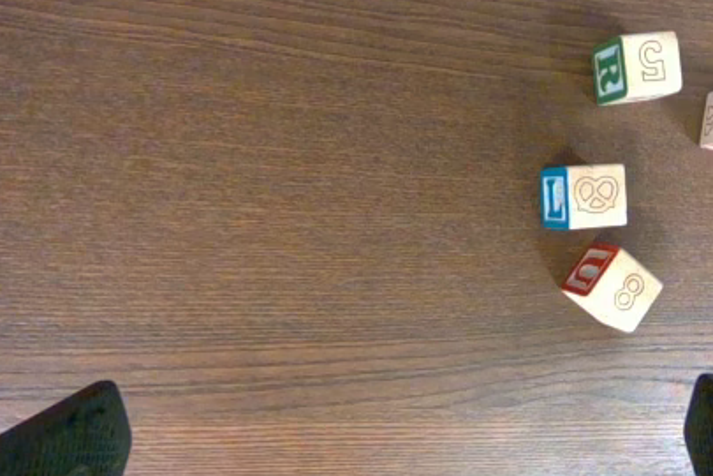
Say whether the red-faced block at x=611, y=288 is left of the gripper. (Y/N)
N
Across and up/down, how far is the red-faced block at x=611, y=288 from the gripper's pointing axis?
right 3.8 in / down 3.3 in
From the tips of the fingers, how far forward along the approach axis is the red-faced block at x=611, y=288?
6.3 in
